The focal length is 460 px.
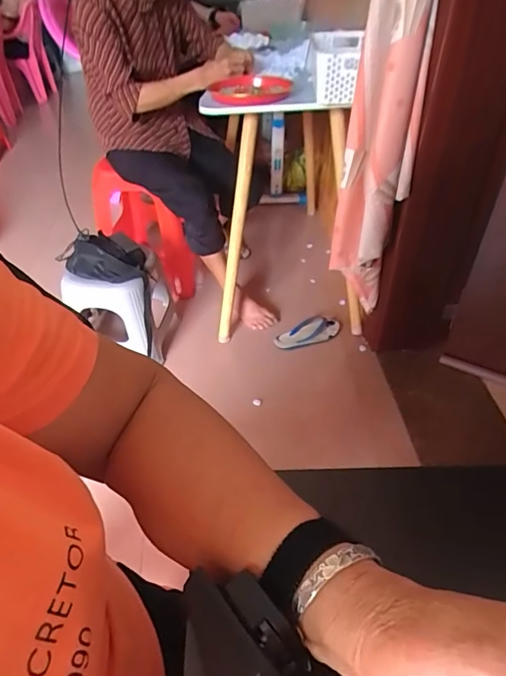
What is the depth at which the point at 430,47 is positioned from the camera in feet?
3.091

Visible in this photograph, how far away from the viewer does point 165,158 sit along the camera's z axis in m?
1.414

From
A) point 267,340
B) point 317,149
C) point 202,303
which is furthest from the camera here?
point 317,149

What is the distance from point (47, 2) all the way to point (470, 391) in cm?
203.5

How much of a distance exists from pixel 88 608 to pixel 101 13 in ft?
4.511

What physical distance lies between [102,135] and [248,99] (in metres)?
0.540

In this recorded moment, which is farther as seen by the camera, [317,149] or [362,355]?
[317,149]

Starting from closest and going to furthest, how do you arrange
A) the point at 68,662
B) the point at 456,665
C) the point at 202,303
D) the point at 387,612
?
the point at 456,665, the point at 387,612, the point at 68,662, the point at 202,303

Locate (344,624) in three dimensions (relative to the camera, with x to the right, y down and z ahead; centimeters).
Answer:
(3.8, 12.1, 19.3)

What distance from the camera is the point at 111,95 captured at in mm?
1322

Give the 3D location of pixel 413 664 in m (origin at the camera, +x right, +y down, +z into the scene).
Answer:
(0.058, 0.118, 0.165)

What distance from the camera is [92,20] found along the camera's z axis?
1190mm

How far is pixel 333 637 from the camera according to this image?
0.643 feet

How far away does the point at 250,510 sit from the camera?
24.4cm

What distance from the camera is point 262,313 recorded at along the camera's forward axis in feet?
5.481

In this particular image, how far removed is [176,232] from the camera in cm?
167.6

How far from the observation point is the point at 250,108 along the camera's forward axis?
1.181 meters

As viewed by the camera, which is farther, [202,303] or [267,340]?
[202,303]

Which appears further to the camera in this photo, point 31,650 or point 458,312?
point 458,312

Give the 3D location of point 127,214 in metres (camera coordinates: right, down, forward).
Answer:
(-0.528, -0.518, 1.938)

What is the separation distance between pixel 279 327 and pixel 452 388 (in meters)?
0.584

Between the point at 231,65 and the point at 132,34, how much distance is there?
0.901 feet

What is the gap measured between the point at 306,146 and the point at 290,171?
17.98 inches
